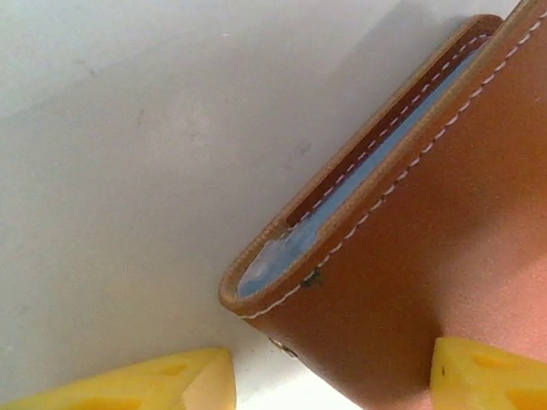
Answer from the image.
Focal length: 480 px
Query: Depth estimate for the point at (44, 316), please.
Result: 7.9 centimetres
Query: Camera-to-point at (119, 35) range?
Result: 7.0 centimetres
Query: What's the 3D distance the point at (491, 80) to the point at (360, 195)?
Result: 2.9 centimetres
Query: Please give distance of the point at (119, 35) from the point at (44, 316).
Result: 4.5 centimetres
